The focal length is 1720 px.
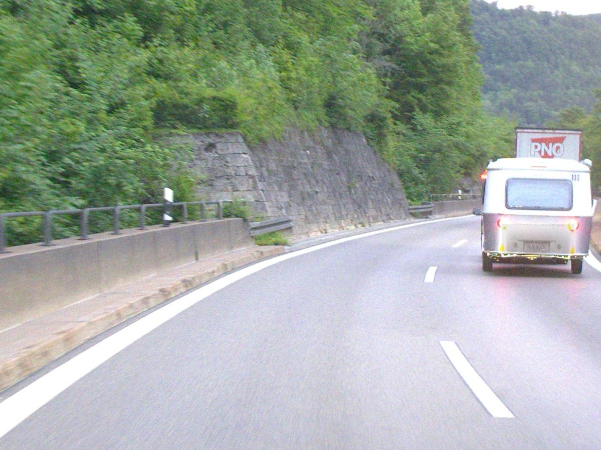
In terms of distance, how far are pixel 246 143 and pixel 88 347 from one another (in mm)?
30673

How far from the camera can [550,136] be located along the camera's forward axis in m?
65.5

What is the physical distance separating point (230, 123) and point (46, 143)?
48.4ft

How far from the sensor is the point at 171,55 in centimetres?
4888

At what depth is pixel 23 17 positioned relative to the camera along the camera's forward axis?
139ft

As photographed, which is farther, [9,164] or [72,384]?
[9,164]

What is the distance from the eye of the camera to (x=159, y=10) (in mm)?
48298

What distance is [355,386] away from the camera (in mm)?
13964

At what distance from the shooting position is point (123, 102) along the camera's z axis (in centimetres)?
4130

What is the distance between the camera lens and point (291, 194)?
163ft

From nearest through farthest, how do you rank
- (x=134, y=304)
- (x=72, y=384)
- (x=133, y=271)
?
(x=72, y=384), (x=134, y=304), (x=133, y=271)

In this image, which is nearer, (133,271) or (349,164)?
(133,271)

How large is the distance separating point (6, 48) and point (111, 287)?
16.1m

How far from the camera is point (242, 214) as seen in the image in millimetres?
39013

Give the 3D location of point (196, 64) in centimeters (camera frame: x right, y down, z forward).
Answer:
(-304, -467, 5005)

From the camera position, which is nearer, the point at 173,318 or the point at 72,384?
the point at 72,384

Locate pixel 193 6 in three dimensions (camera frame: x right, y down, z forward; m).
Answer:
(-3.21, -6.53, 51.61)

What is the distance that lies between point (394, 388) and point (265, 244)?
26.3 metres

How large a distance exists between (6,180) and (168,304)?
972 cm

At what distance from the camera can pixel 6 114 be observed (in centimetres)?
3523

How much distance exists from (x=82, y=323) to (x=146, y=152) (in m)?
25.3

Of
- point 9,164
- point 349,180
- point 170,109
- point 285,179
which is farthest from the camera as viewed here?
point 349,180

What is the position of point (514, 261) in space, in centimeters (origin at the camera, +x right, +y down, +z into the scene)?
(420, 70, 3380)
